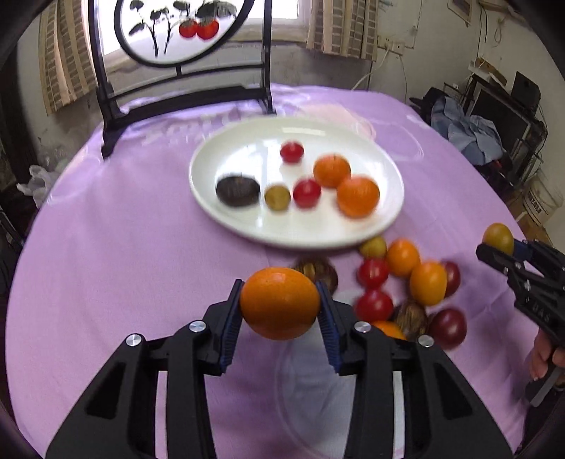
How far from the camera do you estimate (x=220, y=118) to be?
36.8cm

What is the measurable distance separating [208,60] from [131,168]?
818 millimetres

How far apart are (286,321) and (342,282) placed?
111 millimetres

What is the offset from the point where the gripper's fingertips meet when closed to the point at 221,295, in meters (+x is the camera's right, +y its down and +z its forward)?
(-0.048, 0.018, 0.043)

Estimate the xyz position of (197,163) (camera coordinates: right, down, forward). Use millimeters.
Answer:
(-97, -81, 235)

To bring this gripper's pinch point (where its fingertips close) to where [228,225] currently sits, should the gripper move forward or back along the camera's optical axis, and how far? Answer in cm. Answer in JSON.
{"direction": "forward", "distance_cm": 4.4}

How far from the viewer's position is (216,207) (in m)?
0.21

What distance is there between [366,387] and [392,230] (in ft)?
0.70

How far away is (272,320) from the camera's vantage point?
0.09 metres

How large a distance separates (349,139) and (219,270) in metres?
0.27

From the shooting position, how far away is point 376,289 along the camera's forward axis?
6.26 inches

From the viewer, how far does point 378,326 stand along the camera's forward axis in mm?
136

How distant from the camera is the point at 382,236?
22.0 cm

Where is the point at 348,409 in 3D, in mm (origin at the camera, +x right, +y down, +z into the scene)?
(53, 135, 118)

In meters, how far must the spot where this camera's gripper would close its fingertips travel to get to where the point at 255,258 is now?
0.07

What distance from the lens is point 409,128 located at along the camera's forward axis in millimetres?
389

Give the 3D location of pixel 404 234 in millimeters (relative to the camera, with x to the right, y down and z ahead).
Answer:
(145, 3, 223)

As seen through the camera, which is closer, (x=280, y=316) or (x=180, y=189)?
(x=280, y=316)

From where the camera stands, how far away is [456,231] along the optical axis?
0.746ft

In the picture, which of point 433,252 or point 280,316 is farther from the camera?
point 433,252

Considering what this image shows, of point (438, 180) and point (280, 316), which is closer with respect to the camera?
point (280, 316)

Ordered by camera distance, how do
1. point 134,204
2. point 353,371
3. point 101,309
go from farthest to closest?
point 134,204 → point 101,309 → point 353,371

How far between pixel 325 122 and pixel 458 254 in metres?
0.28

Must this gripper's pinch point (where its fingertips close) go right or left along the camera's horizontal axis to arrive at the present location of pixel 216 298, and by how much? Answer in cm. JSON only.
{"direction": "left", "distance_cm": 5.2}

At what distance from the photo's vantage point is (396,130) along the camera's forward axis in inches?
14.79

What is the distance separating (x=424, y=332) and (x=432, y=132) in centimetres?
50.4

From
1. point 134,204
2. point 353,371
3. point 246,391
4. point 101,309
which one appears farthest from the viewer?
point 134,204
